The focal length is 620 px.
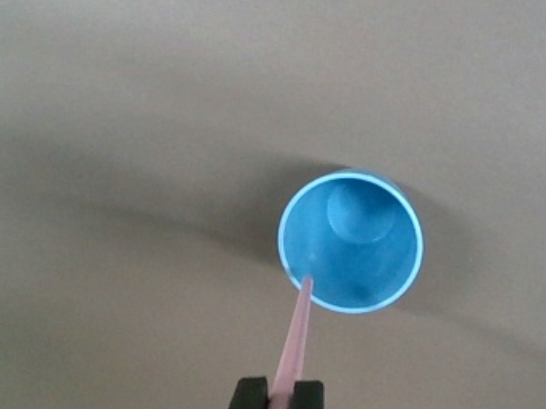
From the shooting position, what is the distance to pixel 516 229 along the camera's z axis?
1.342ft

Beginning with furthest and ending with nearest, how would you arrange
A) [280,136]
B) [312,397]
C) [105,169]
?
[105,169]
[280,136]
[312,397]

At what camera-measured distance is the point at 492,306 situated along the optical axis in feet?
1.385

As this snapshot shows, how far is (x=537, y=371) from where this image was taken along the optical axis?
42.4 centimetres

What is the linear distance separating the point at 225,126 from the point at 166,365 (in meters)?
0.190

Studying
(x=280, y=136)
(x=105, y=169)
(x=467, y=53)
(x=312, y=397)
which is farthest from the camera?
(x=105, y=169)

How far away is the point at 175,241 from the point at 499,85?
0.831 feet

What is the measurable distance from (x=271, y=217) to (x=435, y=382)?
0.168 meters

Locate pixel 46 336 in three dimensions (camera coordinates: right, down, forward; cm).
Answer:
(-17.6, 10.3, 50.0)

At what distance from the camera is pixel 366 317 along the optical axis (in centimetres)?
44.3

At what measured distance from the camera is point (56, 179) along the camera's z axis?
47.3cm

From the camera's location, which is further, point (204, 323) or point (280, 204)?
point (204, 323)

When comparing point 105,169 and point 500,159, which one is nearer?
point 500,159

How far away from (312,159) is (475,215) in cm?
11.8

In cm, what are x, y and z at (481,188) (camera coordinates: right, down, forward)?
(14.2, -1.1, 40.9)

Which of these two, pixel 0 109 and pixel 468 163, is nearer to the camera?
pixel 468 163

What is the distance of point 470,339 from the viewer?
1.410 ft

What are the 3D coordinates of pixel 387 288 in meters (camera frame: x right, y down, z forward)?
(0.065, 0.047, 0.345)

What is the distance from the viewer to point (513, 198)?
40.6 centimetres

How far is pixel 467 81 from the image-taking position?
39.8cm

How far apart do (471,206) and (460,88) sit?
0.263 feet

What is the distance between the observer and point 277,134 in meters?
0.431

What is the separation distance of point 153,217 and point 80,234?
0.061 meters
